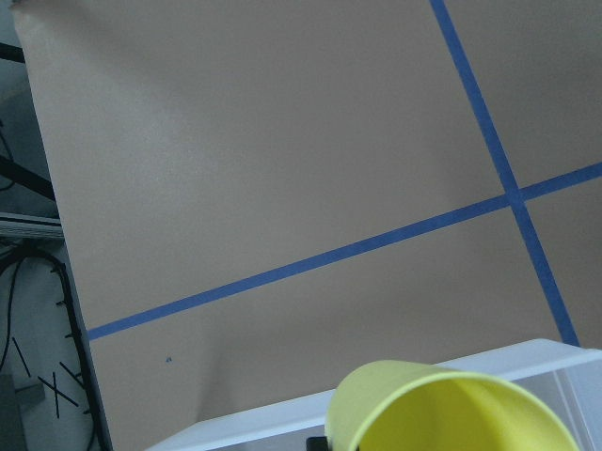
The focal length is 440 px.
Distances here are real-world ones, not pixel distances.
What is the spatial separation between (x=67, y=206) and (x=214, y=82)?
0.193 m

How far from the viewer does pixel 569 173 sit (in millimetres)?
324

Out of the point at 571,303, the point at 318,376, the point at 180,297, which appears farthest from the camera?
the point at 180,297

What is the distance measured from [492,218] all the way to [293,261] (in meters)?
0.162

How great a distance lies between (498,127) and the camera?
0.339m

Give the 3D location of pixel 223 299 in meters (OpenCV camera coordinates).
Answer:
(-0.069, 0.063, 0.386)

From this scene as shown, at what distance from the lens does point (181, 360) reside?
1.286 ft

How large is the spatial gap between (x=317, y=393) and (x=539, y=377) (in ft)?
0.548

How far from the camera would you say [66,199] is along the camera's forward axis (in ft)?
1.432

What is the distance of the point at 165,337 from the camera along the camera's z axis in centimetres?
39.8

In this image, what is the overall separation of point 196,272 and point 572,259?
0.303 metres

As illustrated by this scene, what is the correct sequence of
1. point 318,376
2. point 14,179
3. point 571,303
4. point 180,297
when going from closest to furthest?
1. point 571,303
2. point 318,376
3. point 180,297
4. point 14,179

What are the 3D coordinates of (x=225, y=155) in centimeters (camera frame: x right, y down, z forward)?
(-6.9, -6.6, 39.7)

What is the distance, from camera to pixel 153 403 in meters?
0.395

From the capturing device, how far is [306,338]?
365 mm

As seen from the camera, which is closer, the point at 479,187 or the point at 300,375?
the point at 479,187

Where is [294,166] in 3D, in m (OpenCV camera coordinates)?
(-0.006, -0.053, 0.379)

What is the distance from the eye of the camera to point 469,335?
0.333 meters

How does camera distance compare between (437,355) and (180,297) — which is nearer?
(437,355)

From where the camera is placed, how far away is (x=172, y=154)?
1.347ft

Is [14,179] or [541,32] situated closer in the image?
[541,32]

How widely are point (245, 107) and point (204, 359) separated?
22.8 cm
